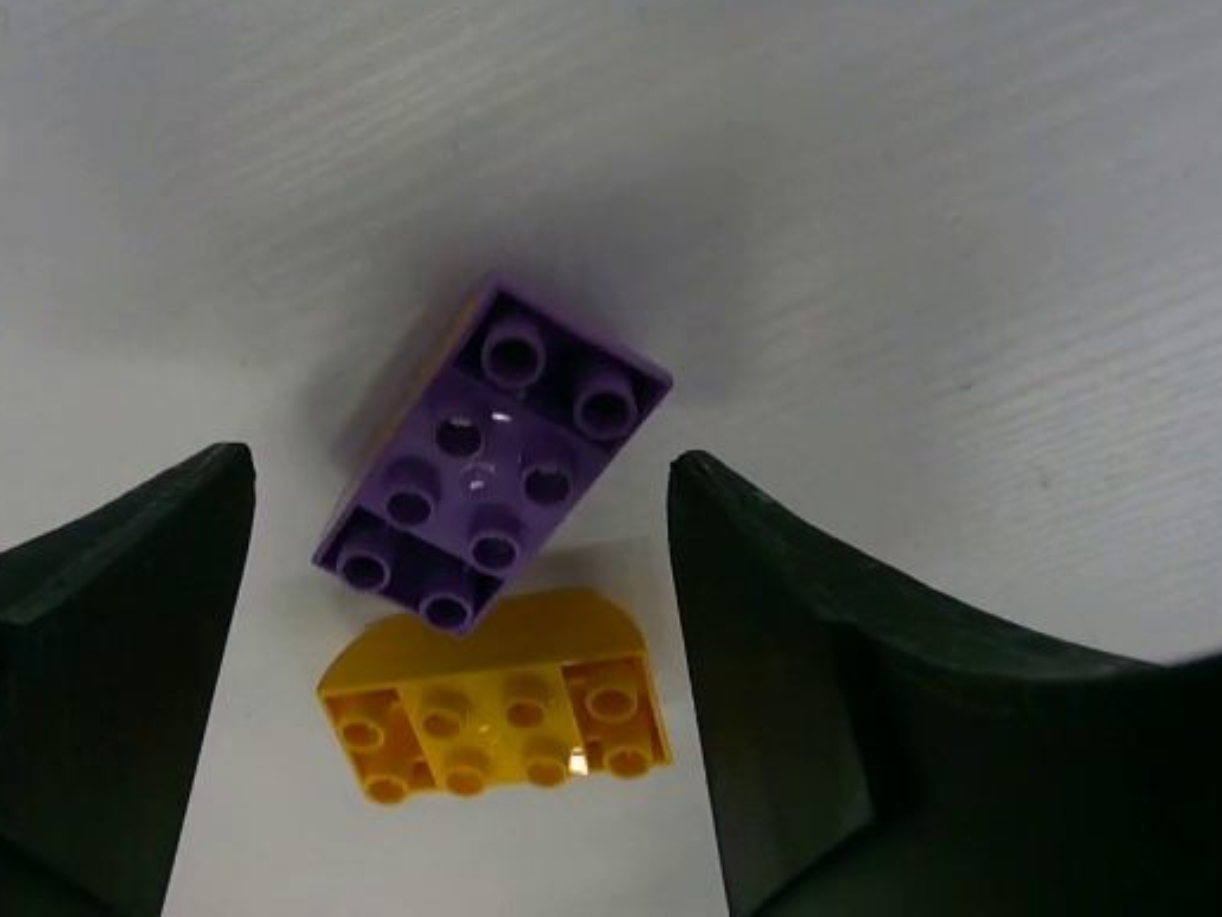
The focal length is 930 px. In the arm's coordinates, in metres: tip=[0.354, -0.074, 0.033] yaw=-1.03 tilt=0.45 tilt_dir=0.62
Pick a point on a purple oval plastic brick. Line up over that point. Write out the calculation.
Purple oval plastic brick: pixel (515, 342)
Where the gripper would land: (454, 467)
Offset right in the picture ≈ 0.010 m
Offset up in the picture ≈ 0.022 m
Picture right, in the arm's axes = (cos(yaw), sin(yaw)) = (cos(-1.03), sin(-1.03)) = (0.515, -0.857)
Picture up, in the arm's axes = (-sin(yaw), cos(yaw)) = (0.857, 0.515)
Move = offset right * picture right + offset up * picture up = 0.010 * (0.515, -0.857) + 0.022 * (0.857, 0.515) = (0.024, 0.003) m
Target = tip + move = (0.354, -0.074) + (0.024, 0.003) = (0.378, -0.071) m
Length of the move = sqrt(0.024^2 + 0.003^2) = 0.024 m
Lined up before the move (within 0.02 m)? 0.024 >= 0.02, so no
